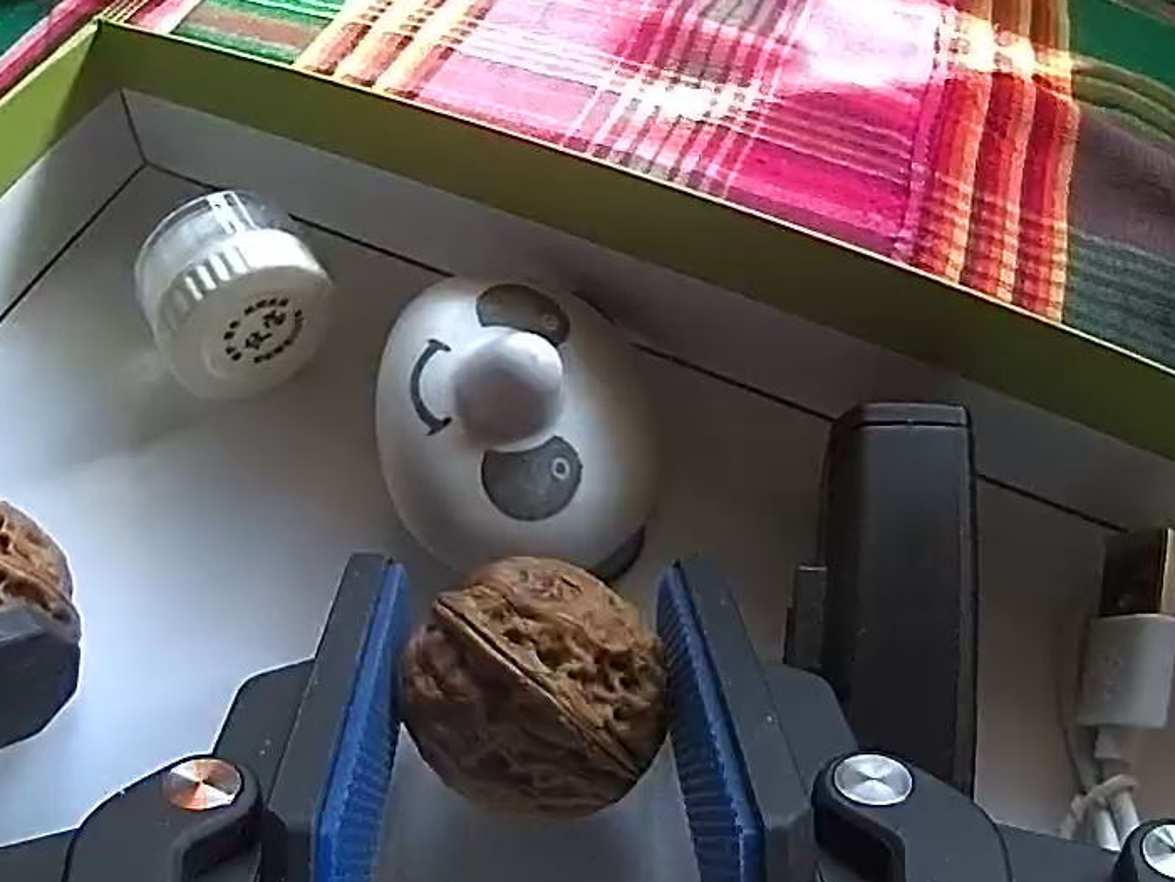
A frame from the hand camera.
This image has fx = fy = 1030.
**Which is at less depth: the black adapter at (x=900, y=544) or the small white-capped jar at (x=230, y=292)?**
the black adapter

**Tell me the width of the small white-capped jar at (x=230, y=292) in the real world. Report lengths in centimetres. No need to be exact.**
about 3 cm

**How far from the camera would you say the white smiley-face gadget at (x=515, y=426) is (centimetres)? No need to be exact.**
about 13 cm

